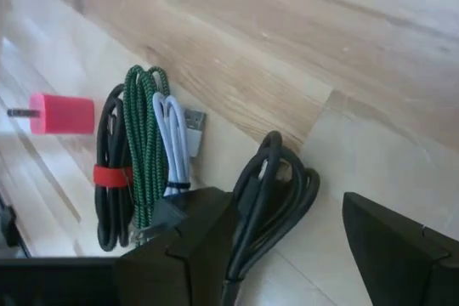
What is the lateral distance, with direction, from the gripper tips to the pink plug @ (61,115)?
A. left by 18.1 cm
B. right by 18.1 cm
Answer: A. left by 18.1 cm
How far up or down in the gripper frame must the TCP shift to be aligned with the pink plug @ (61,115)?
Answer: up by 0.6 cm
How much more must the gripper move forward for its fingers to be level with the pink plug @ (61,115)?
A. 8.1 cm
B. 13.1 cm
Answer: B. 13.1 cm
